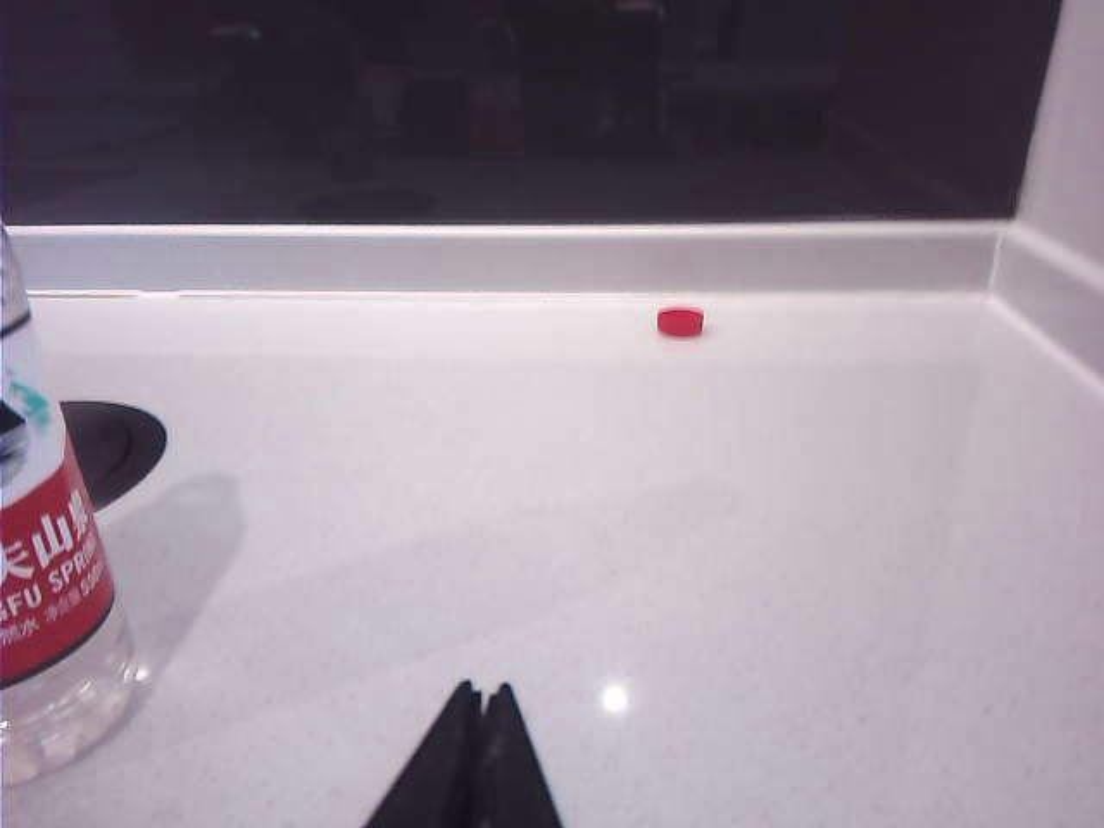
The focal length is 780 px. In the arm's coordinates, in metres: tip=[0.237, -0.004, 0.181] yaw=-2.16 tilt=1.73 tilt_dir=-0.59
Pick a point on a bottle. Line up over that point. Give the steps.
Bottle: at (66, 651)
Where the gripper would land: below the image
Error right in the image ≈ -0.132 m
Error up in the image ≈ 0.101 m
Image right, in the arm's axes = (cos(yaw), sin(yaw)) = (cos(-2.16), sin(-2.16)) = (-0.556, -0.831)
Image up, in the arm's axes = (-sin(yaw), cos(yaw)) = (0.831, -0.556)
Move = error right × image right + error up × image up = -0.132 × (-0.556, -0.831) + 0.101 × (0.831, -0.556) = (0.157, 0.054) m
Target = tip + move = (0.237, -0.004) + (0.157, 0.054) = (0.394, 0.050) m
Length of the move = √(0.157² + 0.054²) = 0.166 m
Lined up to begin with (within 0.02 m)? 0.166 ≥ 0.02, so no
